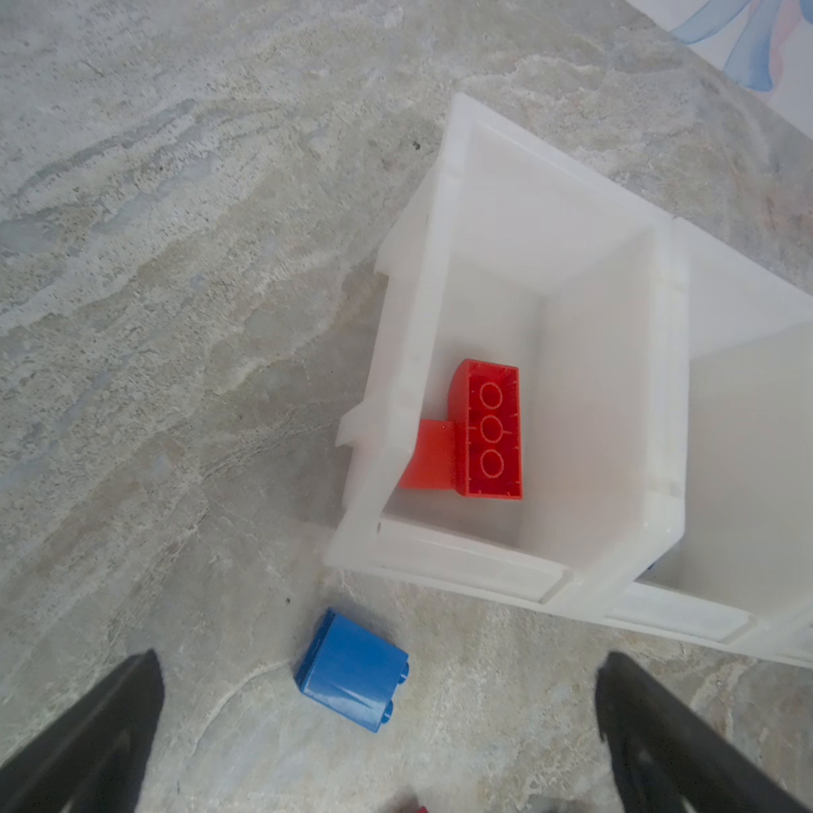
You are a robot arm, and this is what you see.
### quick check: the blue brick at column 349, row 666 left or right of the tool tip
Left.

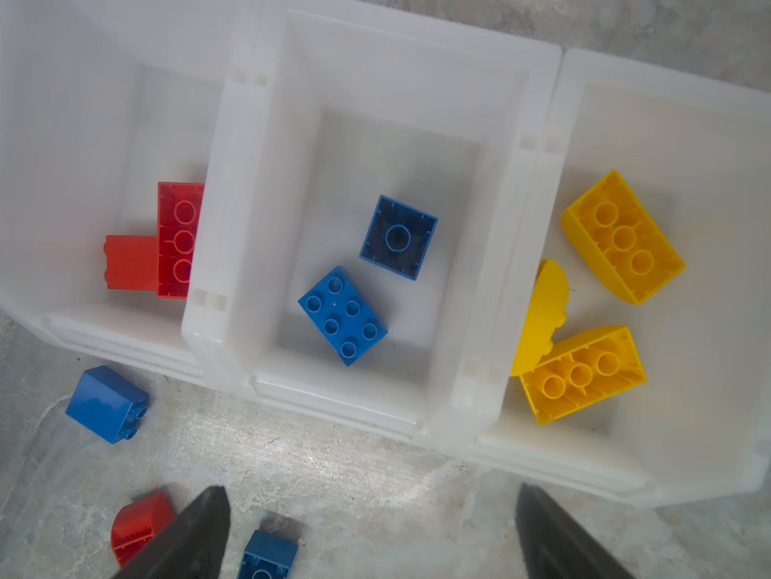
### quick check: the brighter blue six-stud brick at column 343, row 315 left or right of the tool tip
Left.

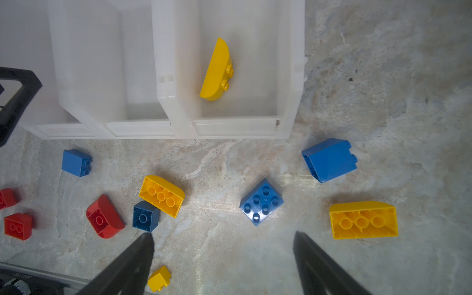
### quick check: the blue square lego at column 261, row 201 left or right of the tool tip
Right.

